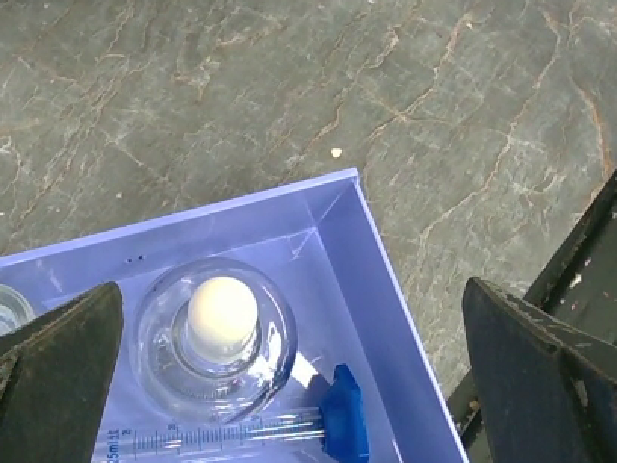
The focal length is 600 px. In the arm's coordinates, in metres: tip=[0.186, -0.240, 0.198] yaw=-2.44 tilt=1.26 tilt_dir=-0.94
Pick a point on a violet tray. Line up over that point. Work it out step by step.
Violet tray: at (404, 357)
Spot straight below the gripper: (239, 361)
Offset right in the picture ≈ 0.083 m
Offset up in the picture ≈ 0.007 m
Picture right, in the arm's axes = (cos(yaw), sin(yaw)) = (cos(-2.44), sin(-2.44)) = (-0.764, -0.645)
Picture up, in the arm's axes = (-sin(yaw), cos(yaw)) = (0.645, -0.764)
Move = offset right × picture right + offset up × picture up = 0.083 × (-0.764, -0.645) + 0.007 × (0.645, -0.764) = (-0.059, -0.059) m
New position = tip + move = (0.186, -0.240) + (-0.059, -0.059) = (0.127, -0.299) m
Length of the move = √((-0.059)² + (-0.059)²) = 0.083 m
Already lined up (within 0.02 m)? 0.083 ≥ 0.02, so no
